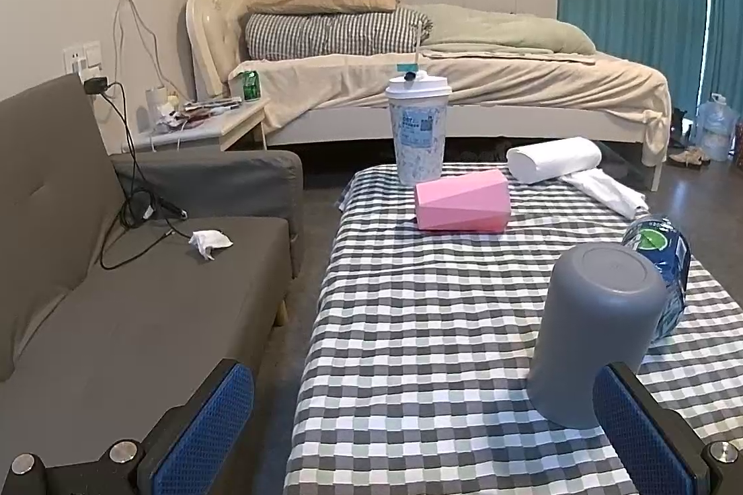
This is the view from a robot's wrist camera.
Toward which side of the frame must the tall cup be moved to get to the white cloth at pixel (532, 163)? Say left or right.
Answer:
right
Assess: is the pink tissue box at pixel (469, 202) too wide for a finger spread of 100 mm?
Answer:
Nope
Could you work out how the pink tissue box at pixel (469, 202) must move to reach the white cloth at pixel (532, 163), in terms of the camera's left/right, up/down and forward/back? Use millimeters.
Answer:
right by 103, up by 70, forward by 126
